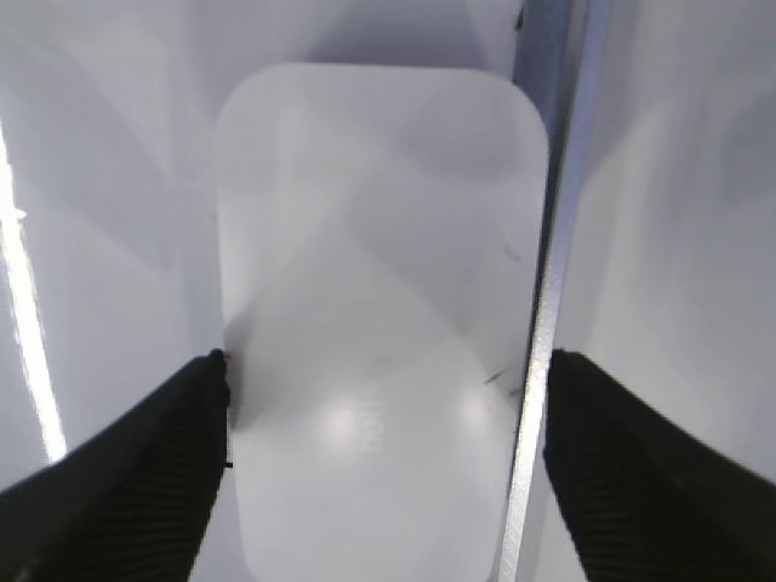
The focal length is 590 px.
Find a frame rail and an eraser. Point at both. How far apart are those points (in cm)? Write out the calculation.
Frame rail: at (553, 280), depth ≈ 14.7 cm
Eraser: at (377, 303), depth ≈ 10.9 cm
Difference across the image ≈ 4.3 cm
Depth difference = 14.7 − 10.9 = 3.8 cm
Total distance = √(difference across the image² + depth difference²) = √(4.3² + 3.8²) = 5.7 cm
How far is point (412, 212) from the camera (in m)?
0.10
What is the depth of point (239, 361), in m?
0.11
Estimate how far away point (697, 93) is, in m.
0.14
